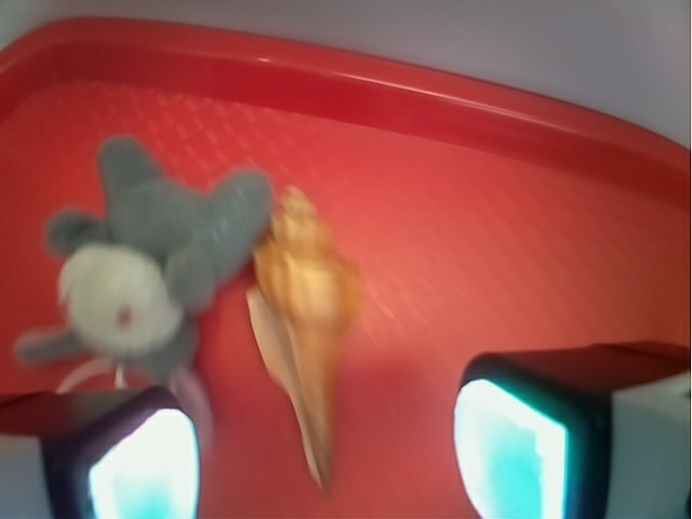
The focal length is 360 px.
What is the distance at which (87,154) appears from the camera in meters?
0.12

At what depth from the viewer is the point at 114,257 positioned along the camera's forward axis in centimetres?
8.3

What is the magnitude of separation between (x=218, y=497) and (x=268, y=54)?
147 mm

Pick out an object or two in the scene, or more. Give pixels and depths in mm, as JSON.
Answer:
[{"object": "conch shell", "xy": [300, 325], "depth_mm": 88}]

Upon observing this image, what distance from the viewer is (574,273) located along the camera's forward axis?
0.13m

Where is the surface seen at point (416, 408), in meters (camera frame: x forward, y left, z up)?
(0.115, -0.029, -0.047)

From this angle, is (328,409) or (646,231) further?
(646,231)

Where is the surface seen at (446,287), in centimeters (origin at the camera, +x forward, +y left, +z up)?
(12.3, -4.1, -0.8)

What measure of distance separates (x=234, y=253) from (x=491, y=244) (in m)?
0.09

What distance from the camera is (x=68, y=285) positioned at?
0.08 m

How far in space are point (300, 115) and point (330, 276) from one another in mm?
74

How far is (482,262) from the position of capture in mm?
125

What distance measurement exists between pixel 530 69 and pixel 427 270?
7.7 cm

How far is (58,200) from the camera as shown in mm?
121

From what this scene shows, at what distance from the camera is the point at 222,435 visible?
0.359 feet

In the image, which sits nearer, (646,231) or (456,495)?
(456,495)

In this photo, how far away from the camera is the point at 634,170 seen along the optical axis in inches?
5.06
